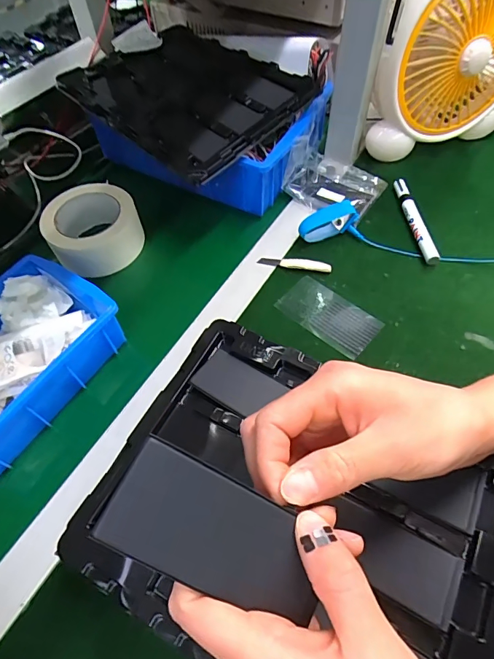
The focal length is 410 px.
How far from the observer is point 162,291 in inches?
20.72

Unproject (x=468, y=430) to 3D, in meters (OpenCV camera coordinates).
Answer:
(0.108, 0.049, 0.198)

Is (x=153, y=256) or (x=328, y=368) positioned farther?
(x=153, y=256)

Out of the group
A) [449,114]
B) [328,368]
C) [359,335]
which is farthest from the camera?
[449,114]

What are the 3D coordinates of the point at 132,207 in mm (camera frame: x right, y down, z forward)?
(-142, -152, 505)

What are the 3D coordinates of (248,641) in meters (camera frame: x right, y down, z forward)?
(0.001, 0.116, 0.151)

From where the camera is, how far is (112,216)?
1.740ft

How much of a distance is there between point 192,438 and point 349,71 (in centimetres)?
57.6

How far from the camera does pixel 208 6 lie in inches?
23.37

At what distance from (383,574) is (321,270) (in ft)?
1.032

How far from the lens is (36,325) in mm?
402

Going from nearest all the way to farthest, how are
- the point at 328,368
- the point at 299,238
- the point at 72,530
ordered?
the point at 328,368
the point at 72,530
the point at 299,238

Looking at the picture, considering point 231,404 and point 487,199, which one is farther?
point 487,199

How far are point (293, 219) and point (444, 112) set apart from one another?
11.14 inches

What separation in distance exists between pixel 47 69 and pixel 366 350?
588 mm

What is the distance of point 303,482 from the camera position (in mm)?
184

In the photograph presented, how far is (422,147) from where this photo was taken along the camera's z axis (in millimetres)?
579

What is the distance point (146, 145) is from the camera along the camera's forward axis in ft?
1.533

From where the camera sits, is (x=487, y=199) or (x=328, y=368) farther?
(x=487, y=199)

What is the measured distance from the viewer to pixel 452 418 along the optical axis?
200 millimetres

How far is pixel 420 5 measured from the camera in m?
0.468

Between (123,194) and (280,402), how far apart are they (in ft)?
1.310

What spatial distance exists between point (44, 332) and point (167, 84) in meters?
0.355
